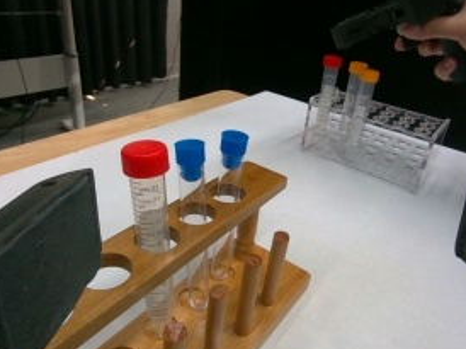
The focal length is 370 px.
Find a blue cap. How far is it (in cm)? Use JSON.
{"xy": [189, 147], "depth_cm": 19.4}
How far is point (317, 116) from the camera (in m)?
0.477
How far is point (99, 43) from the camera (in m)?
2.242
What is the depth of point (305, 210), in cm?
37.7
